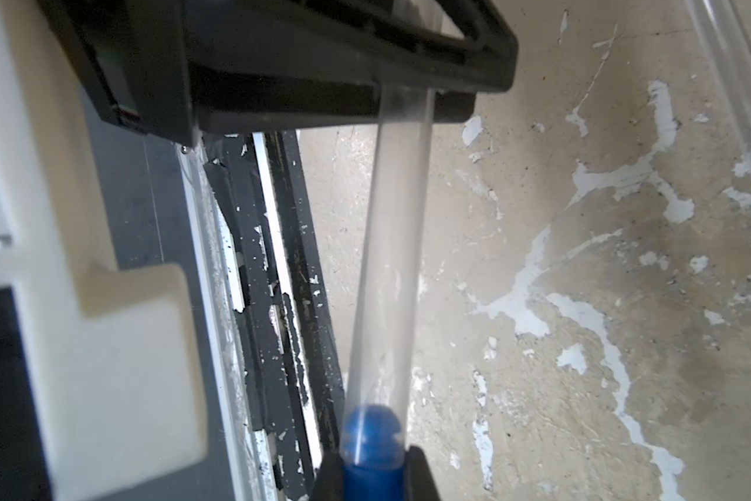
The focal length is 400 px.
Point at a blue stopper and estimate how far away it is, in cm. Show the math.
Pixel: (371, 434)
Opposite edges: (344, 466), (402, 464)
Apparent span = sqrt((402 - 344)^2 + (466 - 464)^2) = 58 px
Physical span ≈ 1.2 cm
Depth = focal length * physical span / apparent span = 400 * 1.2 / 58 = 8.3 cm
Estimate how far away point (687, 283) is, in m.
0.21
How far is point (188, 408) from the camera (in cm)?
6.2
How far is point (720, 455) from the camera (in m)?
0.20
